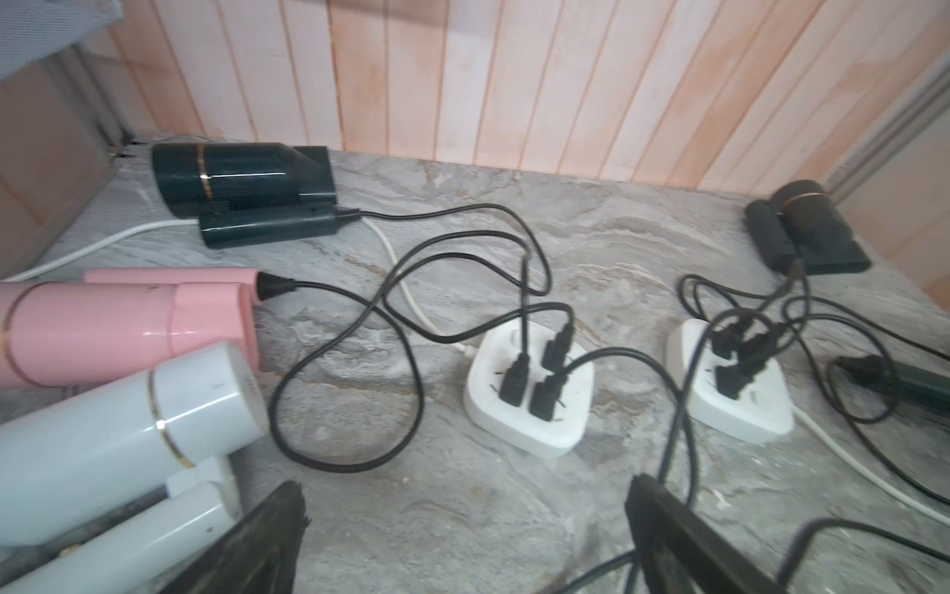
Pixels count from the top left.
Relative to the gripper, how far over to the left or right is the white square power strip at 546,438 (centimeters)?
My estimate is 5.6 cm right.
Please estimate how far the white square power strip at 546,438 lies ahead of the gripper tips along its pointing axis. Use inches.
Around 4.3 in forward.
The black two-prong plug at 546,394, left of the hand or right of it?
Right, no doubt.
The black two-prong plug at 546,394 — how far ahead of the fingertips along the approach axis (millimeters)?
It's 126 mm.
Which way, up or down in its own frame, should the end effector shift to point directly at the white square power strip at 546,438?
It's down.
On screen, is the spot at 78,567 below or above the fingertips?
In the image, the spot at 78,567 is below the fingertips.
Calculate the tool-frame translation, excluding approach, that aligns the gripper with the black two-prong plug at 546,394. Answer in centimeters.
Go 5.8 cm right and 7.6 cm down.
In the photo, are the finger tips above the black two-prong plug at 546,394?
No.
